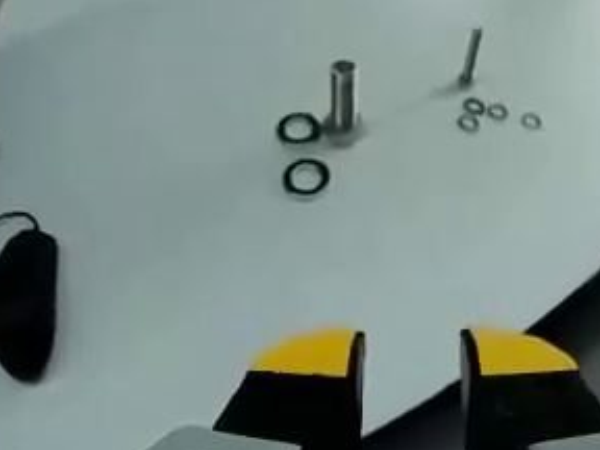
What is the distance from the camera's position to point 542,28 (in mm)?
412

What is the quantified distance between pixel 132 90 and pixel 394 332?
0.322 meters

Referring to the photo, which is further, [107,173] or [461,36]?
[461,36]

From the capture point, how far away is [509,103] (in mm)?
356

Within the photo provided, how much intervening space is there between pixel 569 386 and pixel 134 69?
45.0 centimetres

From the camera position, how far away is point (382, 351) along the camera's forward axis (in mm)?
263

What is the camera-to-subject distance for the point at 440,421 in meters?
0.241

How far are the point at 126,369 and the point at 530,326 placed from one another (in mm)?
265

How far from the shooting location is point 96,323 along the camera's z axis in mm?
284

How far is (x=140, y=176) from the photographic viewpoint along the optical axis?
0.344m

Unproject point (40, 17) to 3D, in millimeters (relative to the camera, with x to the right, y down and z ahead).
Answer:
(-385, -254, 495)

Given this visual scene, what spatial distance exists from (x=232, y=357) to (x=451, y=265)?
6.13 inches

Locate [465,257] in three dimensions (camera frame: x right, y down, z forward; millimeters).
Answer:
(111, 25, 287)

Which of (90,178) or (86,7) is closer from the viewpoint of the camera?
(90,178)

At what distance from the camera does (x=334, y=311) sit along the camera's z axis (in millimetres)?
279

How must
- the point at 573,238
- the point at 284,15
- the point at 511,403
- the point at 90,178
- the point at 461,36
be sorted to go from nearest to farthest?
the point at 511,403 → the point at 573,238 → the point at 90,178 → the point at 461,36 → the point at 284,15

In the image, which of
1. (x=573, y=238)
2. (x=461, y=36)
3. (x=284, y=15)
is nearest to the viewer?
(x=573, y=238)

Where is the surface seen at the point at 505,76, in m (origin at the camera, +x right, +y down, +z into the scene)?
(0.196, -0.141, 0.373)

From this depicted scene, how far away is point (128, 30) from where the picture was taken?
45.3cm

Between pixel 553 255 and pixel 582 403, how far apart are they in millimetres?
246

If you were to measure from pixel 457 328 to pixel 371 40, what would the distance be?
11.53 inches

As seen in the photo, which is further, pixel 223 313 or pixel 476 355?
pixel 223 313

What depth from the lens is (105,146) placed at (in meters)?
0.364
